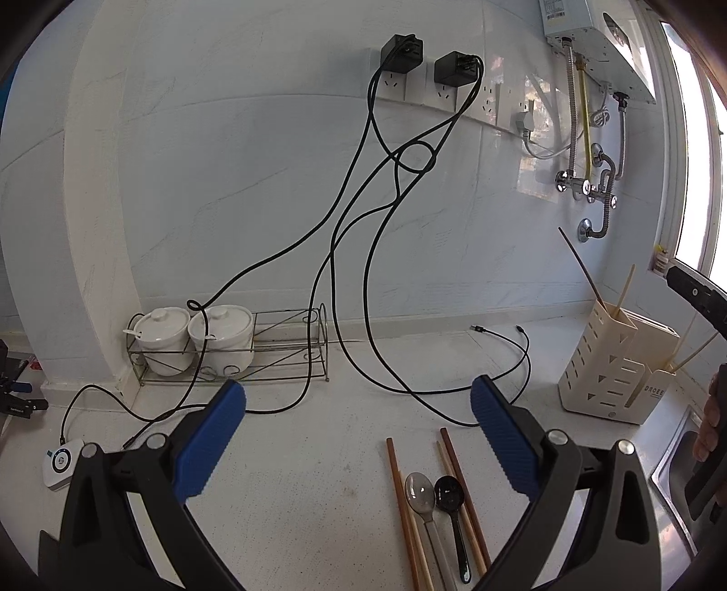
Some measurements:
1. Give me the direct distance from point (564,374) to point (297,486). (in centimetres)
44.1 cm.
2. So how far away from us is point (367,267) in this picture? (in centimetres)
44.0 cm.
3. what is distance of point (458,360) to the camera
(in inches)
18.1 in.
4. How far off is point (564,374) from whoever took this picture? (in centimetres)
37.4 cm.
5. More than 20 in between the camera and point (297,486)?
No.
